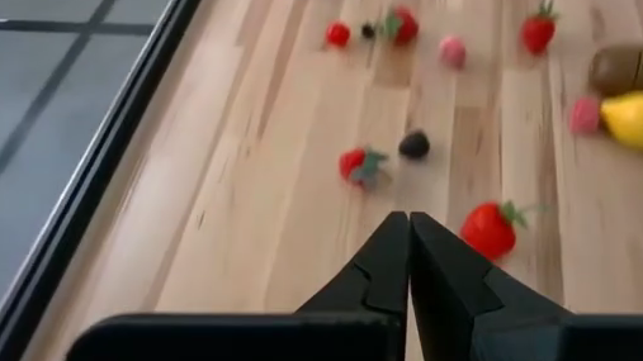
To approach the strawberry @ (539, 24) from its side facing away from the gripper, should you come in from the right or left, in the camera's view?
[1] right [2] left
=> 1
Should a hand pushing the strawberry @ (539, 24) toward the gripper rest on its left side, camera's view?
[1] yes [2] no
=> 2
